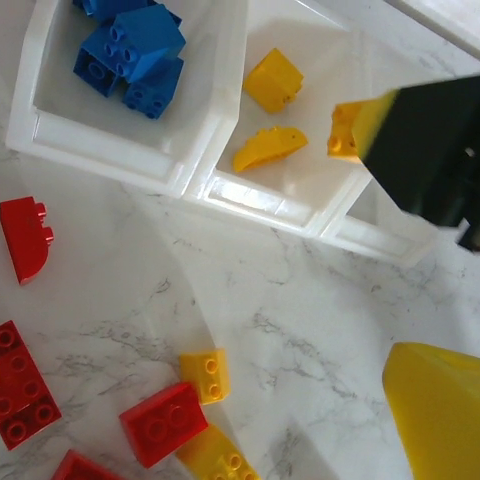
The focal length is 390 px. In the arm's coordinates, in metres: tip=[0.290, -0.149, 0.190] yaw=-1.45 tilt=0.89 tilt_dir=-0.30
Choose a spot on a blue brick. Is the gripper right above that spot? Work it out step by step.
Blue brick: pixel (148, 95)
Going straight down, the gripper lands at: (62, 350)
Gap right in the image ≈ 0.039 m
Gap up in the image ≈ 0.184 m
Image right, in the arm's axes = (cos(yaw), sin(yaw)) = (cos(-1.45), sin(-1.45)) = (0.121, -0.993)
Image up, in the arm's axes = (-sin(yaw), cos(yaw)) = (0.993, 0.121)
Move = gap right × image right + gap up × image up = 0.039 × (0.121, -0.993) + 0.184 × (0.993, 0.121) = (0.187, -0.016) m
New position = tip + move = (0.290, -0.149) + (0.187, -0.016) = (0.477, -0.165) m
Length of the move = √(0.187² + (-0.016)²) = 0.188 m
Lined up (within 0.02 m)? 0.188 ≥ 0.02, so no
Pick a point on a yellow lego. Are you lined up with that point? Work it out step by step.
Yellow lego: pixel (275, 82)
Going straight down, the gripper lands at: (62, 350)
Gap right in the image ≈ 0.151 m
Gap up in the image ≈ 0.226 m
Image right, in the arm's axes = (cos(yaw), sin(yaw)) = (cos(-1.45), sin(-1.45)) = (0.121, -0.993)
Image up, in the arm's axes = (-sin(yaw), cos(yaw)) = (0.993, 0.121)
Move = gap right × image right + gap up × image up = 0.151 × (0.121, -0.993) + 0.226 × (0.993, 0.121) = (0.243, -0.123) m
New position = tip + move = (0.290, -0.149) + (0.243, -0.123) = (0.533, -0.272) m
Length of the move = √(0.243² + (-0.123)²) = 0.272 m
Lined up (within 0.02 m)? 0.272 ≥ 0.02, so no
